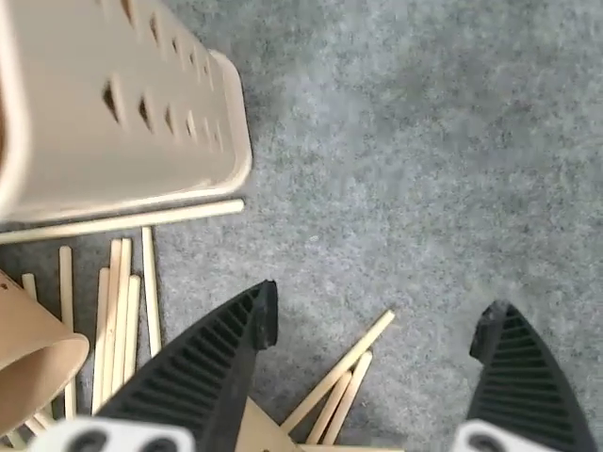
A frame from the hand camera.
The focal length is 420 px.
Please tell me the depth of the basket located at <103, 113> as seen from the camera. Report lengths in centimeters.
Roughly 8.9 centimeters from the viewpoint.

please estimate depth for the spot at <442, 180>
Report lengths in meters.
Maybe 0.211 meters.

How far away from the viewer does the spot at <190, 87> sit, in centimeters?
14.7 centimeters or so.

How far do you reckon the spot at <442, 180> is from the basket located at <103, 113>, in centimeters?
Close to 16.3 centimeters.

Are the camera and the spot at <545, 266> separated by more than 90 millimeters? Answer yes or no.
yes

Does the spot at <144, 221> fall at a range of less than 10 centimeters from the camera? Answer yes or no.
no

